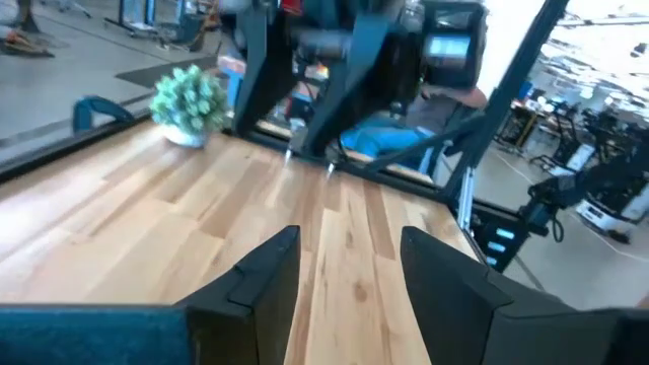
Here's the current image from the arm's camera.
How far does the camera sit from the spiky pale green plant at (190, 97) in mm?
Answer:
590 mm
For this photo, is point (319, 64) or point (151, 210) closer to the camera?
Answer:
Point (319, 64)
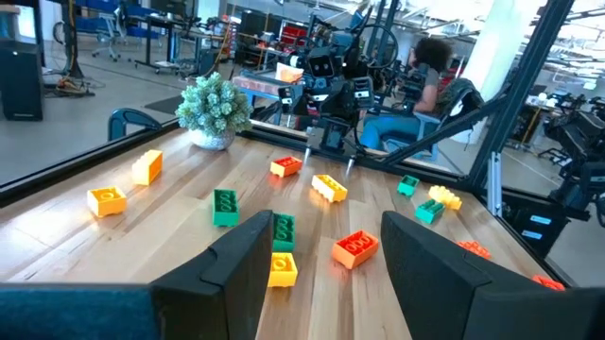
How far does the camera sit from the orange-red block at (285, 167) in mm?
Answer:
594 mm
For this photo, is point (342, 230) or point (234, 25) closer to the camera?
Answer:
Point (342, 230)
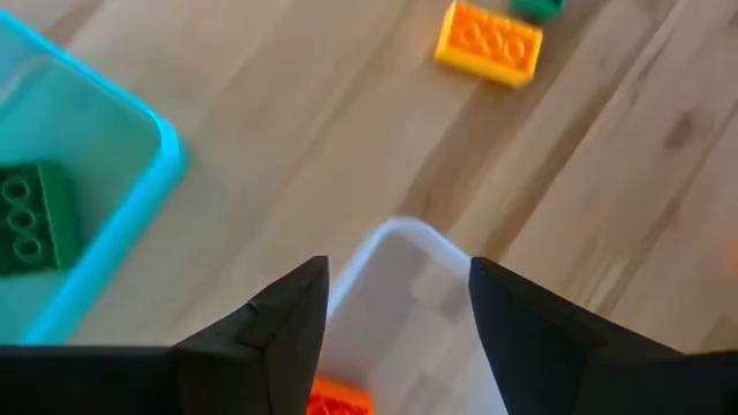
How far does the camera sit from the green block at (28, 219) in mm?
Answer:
211 mm
